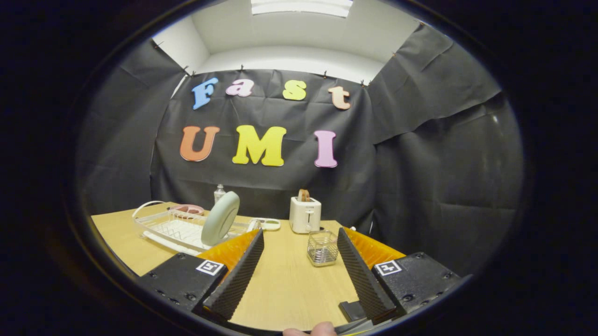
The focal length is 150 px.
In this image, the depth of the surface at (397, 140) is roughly 31.7 inches.
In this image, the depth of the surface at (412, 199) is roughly 25.0 inches.
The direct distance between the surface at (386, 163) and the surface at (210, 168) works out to 47.1 inches.
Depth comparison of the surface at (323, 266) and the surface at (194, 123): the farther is the surface at (194, 123).
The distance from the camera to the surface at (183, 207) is 25.2 inches.
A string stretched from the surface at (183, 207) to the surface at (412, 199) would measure 50.7 inches.
